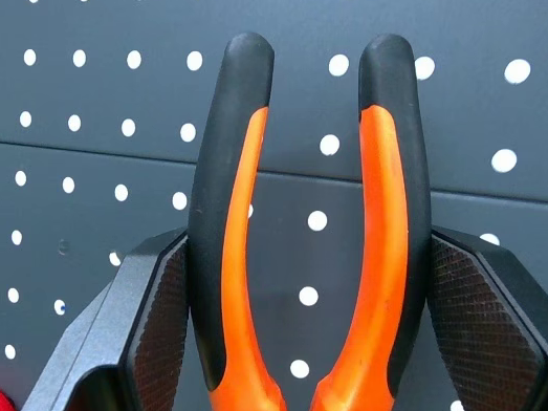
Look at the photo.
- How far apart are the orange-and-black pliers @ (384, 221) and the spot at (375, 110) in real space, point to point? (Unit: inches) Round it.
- Roughly 1 inch.
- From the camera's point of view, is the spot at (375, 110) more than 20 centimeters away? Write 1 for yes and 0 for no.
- 0
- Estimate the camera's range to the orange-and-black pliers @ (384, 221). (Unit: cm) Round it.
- Looks like 8 centimeters.
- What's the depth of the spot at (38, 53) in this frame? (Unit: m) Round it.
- I'd say 0.17 meters.
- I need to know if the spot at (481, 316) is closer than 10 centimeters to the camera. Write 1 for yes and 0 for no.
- 1
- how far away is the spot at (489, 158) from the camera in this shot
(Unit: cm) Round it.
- Around 13 centimeters.
